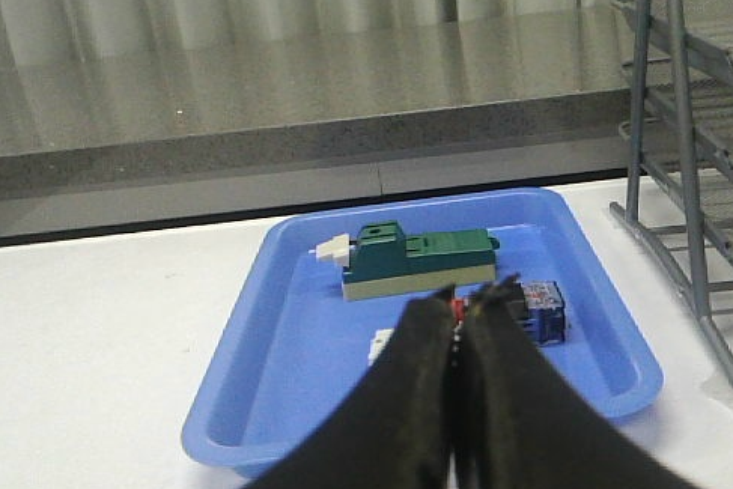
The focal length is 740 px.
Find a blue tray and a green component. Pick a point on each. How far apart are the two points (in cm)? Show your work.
Blue tray: at (292, 349), depth ≈ 51.6 cm
Green component: at (389, 256), depth ≈ 56.5 cm
Difference in the image plane ≈ 8.6 cm
Depth difference = 56.5 - 51.6 = 4.9 cm
Total distance = √(difference in the image plane² + depth difference²) = √(8.6² + 4.9²) = 9.9 cm
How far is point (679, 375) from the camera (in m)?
0.449
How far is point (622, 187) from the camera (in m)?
0.738
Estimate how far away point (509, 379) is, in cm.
8.9
